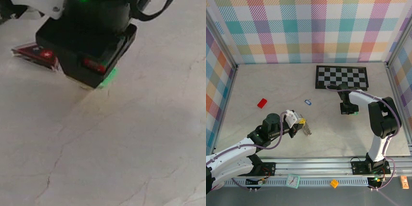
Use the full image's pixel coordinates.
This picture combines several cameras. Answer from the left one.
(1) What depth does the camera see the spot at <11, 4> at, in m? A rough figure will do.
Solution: Roughly 0.35 m from the viewpoint.
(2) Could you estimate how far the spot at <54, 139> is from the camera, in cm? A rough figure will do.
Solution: I'd estimate 36 cm.
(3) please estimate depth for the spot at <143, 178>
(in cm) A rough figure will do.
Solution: It's about 33 cm away.
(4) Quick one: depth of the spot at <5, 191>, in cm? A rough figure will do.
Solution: Maybe 31 cm.
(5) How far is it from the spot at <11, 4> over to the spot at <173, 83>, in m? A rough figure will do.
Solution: My estimate is 0.20 m.
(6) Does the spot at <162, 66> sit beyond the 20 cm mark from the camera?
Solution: yes
